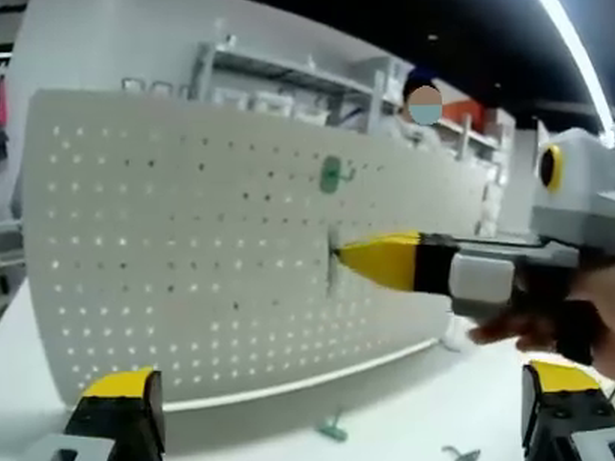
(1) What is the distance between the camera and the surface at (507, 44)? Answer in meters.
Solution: 2.516
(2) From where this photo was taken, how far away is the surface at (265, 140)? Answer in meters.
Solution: 0.329
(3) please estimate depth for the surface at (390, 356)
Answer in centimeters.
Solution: 54.6
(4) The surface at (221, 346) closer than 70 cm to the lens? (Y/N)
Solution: Y
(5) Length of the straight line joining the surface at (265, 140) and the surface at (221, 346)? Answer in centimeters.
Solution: 24.7
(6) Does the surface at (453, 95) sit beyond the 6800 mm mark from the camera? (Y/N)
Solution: N
